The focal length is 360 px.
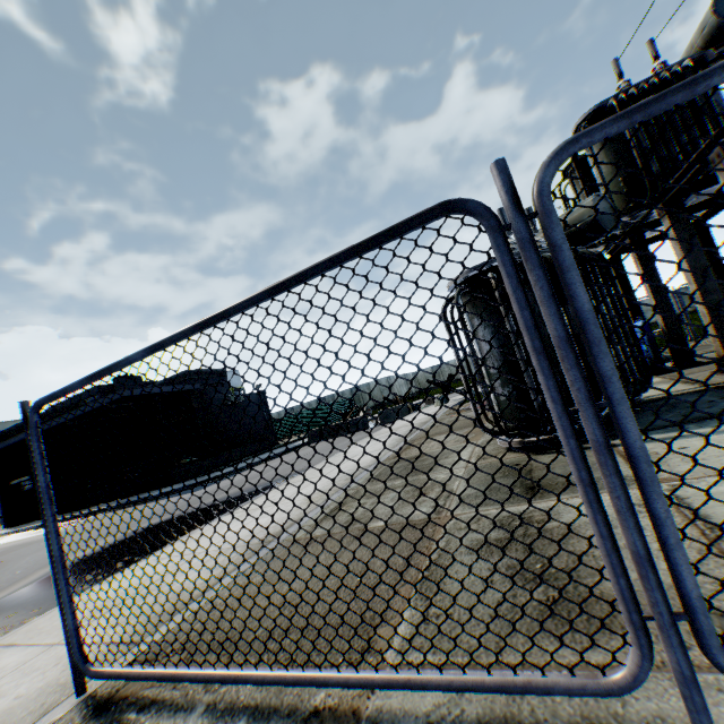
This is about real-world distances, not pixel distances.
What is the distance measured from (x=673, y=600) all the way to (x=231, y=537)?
5500 millimetres

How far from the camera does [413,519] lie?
4.12 m

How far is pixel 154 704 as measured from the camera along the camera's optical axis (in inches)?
90.4

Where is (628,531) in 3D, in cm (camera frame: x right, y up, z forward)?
(97, -61, 131)

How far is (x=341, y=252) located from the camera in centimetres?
175

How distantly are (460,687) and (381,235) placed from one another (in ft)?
6.59

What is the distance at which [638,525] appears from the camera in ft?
4.28

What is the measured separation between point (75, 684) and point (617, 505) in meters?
3.76

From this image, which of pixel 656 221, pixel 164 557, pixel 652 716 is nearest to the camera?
pixel 652 716

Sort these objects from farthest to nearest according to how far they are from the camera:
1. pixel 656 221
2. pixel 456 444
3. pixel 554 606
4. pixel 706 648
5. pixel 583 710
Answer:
pixel 656 221 → pixel 456 444 → pixel 554 606 → pixel 583 710 → pixel 706 648

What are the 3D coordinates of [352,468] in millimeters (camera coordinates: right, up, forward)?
(-228, -2531, 8570)

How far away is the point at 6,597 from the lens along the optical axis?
23.1ft

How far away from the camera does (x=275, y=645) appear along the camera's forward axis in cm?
253

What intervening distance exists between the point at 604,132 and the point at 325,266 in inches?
48.0

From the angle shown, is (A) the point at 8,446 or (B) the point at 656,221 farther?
(A) the point at 8,446

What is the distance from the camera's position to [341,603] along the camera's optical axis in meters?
2.82

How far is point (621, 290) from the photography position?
1095 centimetres

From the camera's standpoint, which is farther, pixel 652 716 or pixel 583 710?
pixel 583 710

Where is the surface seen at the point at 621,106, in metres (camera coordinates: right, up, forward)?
(6.16, 6.05, 8.59)

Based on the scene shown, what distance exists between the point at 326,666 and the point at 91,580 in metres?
6.60

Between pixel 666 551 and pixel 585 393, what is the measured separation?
1.97 feet

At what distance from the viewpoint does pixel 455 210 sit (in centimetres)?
155
